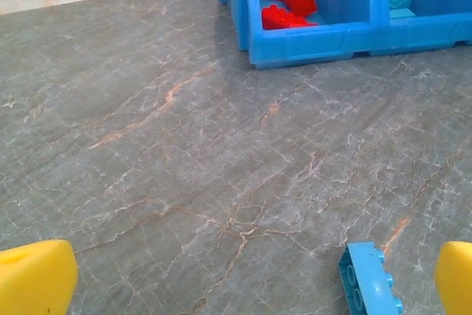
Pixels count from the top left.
Before grasping, in my camera's picture, do I need to go up or down to point straight at the studded blue brick at (375, 309)? down
State the lateral offset of the studded blue brick at (375, 309) with respect to the gripper tips. [metres] Positive means right. 0.072
Would a 0.04 metres advance of the TCP along its approach vector fall short of the studded blue brick at (375, 309)? Write 1 for yes and 0 for no. 1
